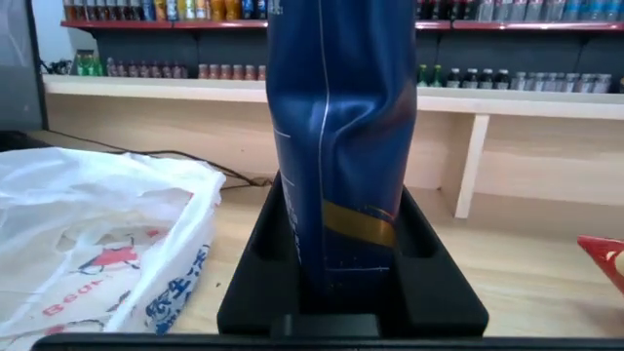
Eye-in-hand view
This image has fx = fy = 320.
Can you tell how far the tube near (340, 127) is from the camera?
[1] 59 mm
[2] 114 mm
[1]
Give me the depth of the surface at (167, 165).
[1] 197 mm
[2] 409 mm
[2]
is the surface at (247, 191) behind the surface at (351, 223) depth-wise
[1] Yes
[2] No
[1]
